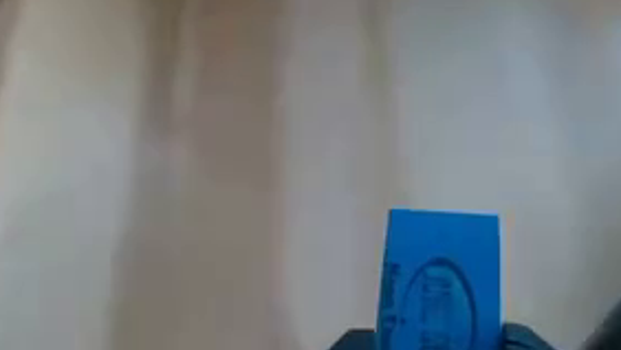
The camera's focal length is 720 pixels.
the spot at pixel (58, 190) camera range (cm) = 16.9
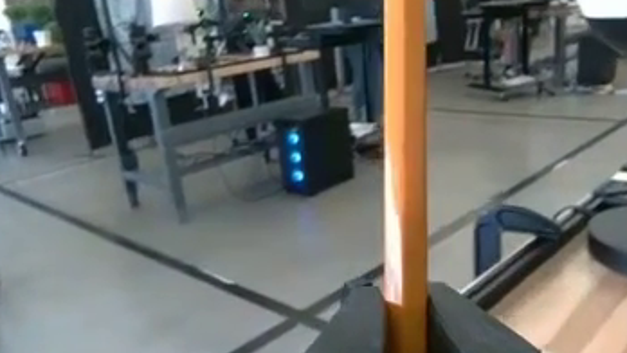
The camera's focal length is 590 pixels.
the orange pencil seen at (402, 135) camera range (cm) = 9.1
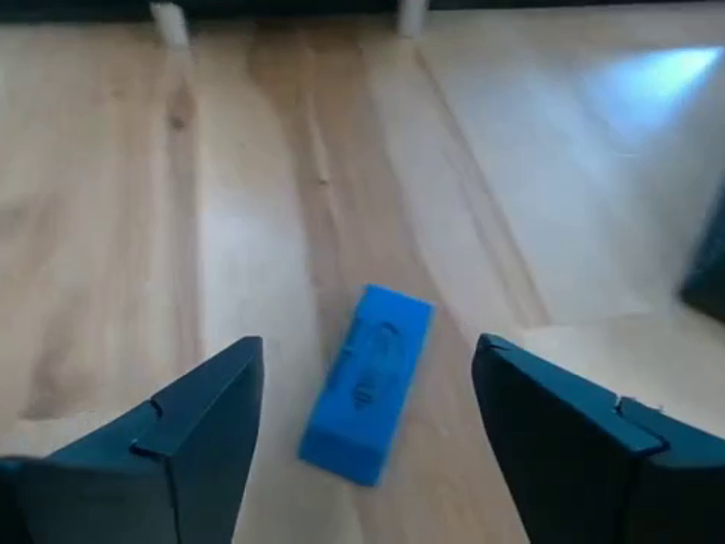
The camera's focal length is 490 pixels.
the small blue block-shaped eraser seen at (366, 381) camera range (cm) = 12.2
